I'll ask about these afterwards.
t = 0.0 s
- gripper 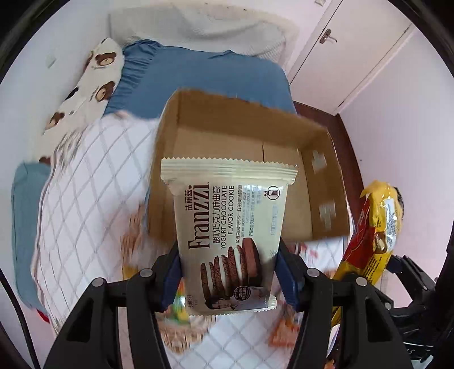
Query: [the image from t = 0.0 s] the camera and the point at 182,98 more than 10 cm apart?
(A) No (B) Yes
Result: B
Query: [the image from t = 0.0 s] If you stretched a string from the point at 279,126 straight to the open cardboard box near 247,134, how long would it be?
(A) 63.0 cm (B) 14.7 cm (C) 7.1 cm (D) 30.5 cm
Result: C
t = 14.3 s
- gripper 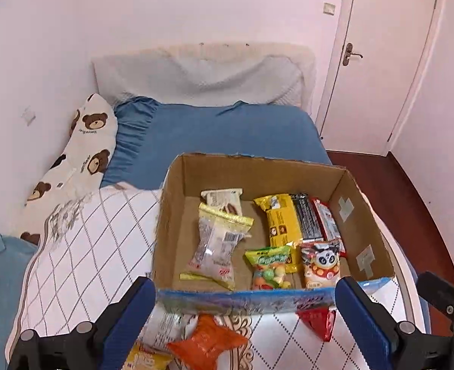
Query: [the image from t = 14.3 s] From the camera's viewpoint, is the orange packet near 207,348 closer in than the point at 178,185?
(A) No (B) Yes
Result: B
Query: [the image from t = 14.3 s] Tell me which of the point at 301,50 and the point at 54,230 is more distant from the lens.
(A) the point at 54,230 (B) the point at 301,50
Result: B
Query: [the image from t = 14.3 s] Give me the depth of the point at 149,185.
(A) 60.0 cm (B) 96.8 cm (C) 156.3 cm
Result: B
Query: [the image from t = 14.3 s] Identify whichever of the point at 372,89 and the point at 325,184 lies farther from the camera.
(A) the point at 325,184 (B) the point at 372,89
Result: B
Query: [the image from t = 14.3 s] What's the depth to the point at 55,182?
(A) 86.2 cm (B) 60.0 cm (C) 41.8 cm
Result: A
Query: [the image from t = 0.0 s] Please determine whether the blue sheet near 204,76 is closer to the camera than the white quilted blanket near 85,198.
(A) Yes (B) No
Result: B
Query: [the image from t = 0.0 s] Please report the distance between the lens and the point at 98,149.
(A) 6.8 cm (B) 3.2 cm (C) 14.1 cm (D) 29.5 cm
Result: D
